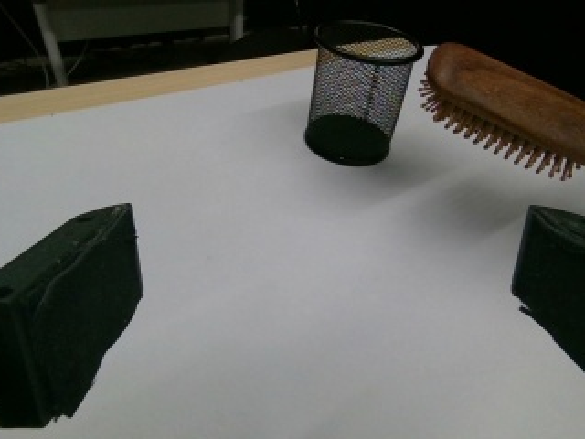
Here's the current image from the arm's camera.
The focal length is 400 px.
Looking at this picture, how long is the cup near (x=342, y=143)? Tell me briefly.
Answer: Roughly 0.127 m.
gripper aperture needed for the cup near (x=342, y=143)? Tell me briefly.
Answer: Close to 0.075 m.
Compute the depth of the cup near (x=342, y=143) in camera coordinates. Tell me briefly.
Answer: Close to 0.349 m.
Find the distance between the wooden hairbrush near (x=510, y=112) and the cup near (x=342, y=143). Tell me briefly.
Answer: Just about 0.139 m.
